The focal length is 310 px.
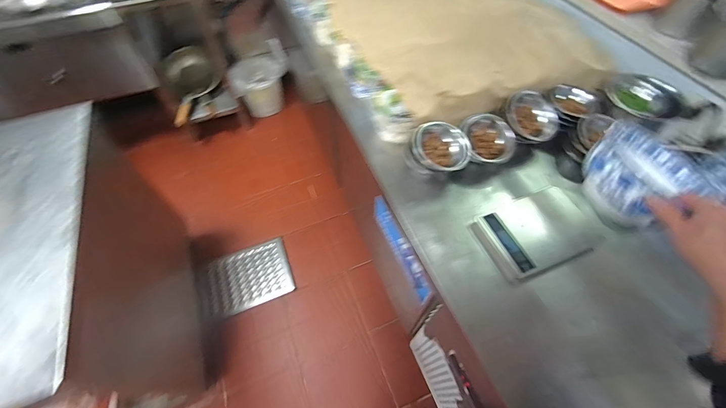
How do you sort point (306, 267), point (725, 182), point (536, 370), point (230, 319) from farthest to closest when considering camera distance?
1. point (306, 267)
2. point (230, 319)
3. point (725, 182)
4. point (536, 370)

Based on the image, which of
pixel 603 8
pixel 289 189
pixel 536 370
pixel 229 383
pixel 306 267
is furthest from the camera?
pixel 289 189

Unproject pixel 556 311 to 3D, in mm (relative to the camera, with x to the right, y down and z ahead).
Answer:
(368, 205, 587)

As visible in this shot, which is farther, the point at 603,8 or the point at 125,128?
the point at 125,128

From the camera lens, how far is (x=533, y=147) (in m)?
0.81

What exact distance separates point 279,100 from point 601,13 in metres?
1.59

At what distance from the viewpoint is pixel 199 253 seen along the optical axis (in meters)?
1.42

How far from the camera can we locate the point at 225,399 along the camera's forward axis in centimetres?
118.4

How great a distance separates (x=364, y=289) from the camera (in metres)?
1.38

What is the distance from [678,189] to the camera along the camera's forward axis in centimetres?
46.9

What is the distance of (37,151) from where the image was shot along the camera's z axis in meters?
0.81

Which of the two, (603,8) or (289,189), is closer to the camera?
(603,8)

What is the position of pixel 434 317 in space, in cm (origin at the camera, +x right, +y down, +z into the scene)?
(18.0, 28.7, 77.6)

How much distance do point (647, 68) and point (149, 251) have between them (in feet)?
5.83

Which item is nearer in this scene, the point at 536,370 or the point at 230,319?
the point at 536,370

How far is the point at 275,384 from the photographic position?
1.23 m

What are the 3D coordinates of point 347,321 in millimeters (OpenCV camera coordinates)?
(-67, 513, 1345)

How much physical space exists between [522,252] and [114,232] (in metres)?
1.35

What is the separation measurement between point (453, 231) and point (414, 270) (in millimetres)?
142

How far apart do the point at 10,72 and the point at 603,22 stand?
230.2 cm

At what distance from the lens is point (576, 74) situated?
82.9cm

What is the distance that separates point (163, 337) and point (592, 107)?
1619mm

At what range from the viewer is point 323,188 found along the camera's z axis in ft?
5.62
